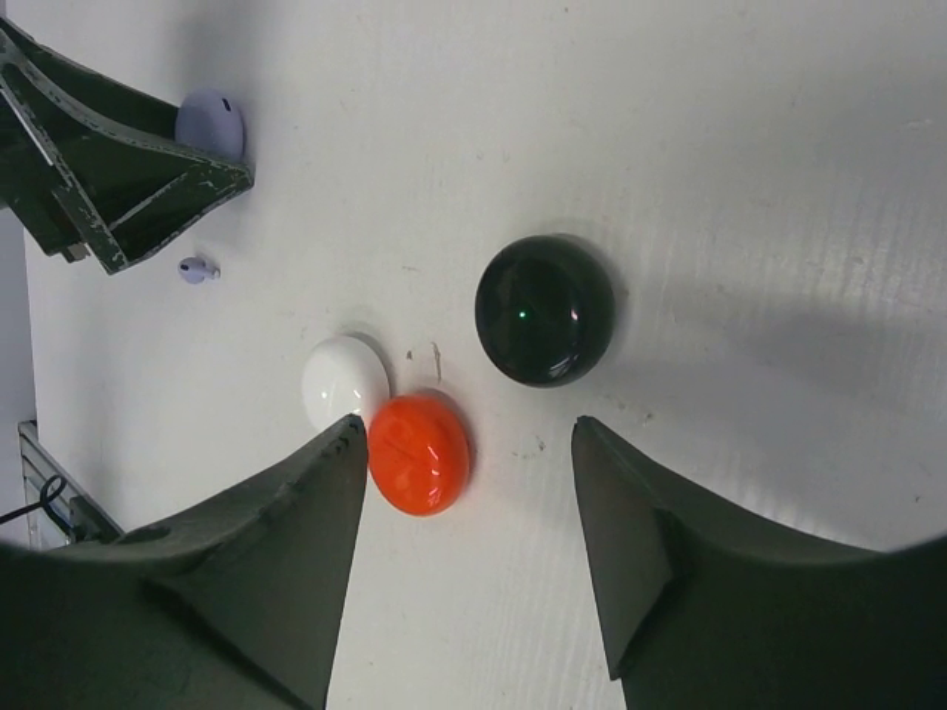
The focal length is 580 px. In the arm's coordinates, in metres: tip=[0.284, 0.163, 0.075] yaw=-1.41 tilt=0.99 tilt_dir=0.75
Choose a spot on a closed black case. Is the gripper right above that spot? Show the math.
Closed black case: pixel (545, 311)
Spot straight below the gripper: (584, 396)
Error right in the image ≈ -0.002 m
Error up in the image ≈ 0.030 m
Image right, in the arm's axes = (cos(yaw), sin(yaw)) = (cos(-1.41), sin(-1.41)) = (0.160, -0.987)
Image up, in the arm's axes = (-sin(yaw), cos(yaw)) = (0.987, 0.160)
Move = error right × image right + error up × image up = -0.002 × (0.160, -0.987) + 0.030 × (0.987, 0.160) = (0.029, 0.007) m
New position = tip + move = (0.284, 0.163) + (0.029, 0.007) = (0.313, 0.170) m
Length of the move = √(0.029² + 0.007²) = 0.030 m
Lined up (within 0.02 m)? 0.030 ≥ 0.02, so no
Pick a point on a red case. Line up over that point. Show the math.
Red case: pixel (420, 451)
Spot straight below the gripper: (584, 396)
Error right in the image ≈ -0.059 m
Error up in the image ≈ -0.025 m
Image right, in the arm's axes = (cos(yaw), sin(yaw)) = (cos(-1.41), sin(-1.41)) = (0.160, -0.987)
Image up, in the arm's axes = (-sin(yaw), cos(yaw)) = (0.987, 0.160)
Move = error right × image right + error up × image up = -0.059 × (0.160, -0.987) + (-0.025) × (0.987, 0.160) = (-0.034, 0.054) m
New position = tip + move = (0.284, 0.163) + (-0.034, 0.054) = (0.250, 0.217) m
Length of the move = √((-0.034)² + 0.054²) = 0.064 m
Lined up to begin with (within 0.02 m)? 0.064 ≥ 0.02, so no
